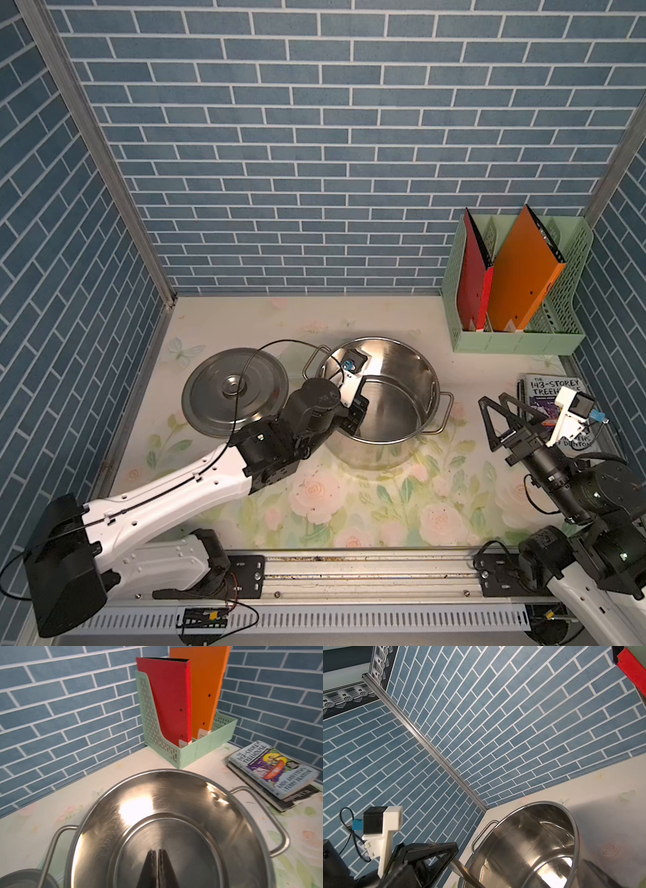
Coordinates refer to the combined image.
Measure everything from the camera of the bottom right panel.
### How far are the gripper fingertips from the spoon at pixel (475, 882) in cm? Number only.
27.3

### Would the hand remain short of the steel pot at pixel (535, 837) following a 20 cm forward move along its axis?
yes

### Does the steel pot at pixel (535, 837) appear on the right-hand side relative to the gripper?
yes

